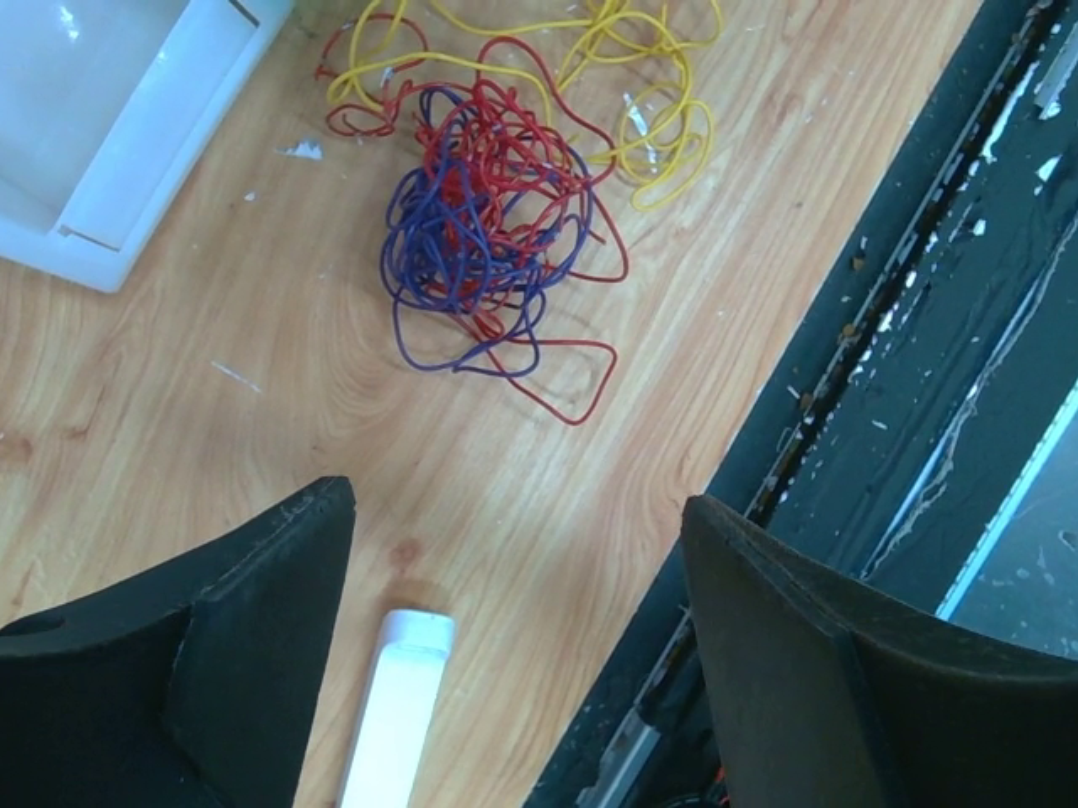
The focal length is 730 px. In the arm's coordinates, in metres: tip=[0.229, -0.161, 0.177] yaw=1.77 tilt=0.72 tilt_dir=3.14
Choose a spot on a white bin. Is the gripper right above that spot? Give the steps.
White bin: pixel (12, 118)
Going straight down, the gripper lands at: (449, 388)
Offset right in the image ≈ -0.158 m
Offset up in the image ≈ 0.099 m
Image right, in the arm's axes = (cos(yaw), sin(yaw)) = (cos(1.77), sin(1.77)) = (-0.198, 0.980)
Image up, in the arm's axes = (-sin(yaw), cos(yaw)) = (-0.980, -0.198)
Move = offset right * image right + offset up * image up = -0.158 * (-0.198, 0.980) + 0.099 * (-0.980, -0.198) = (-0.066, -0.174) m
New position = tip + move = (0.229, -0.161) + (-0.066, -0.174) = (0.163, -0.335) m
Length of the move = sqrt((-0.066)^2 + (-0.174)^2) = 0.186 m
Lined up (within 0.02 m)? 0.186 >= 0.02, so no
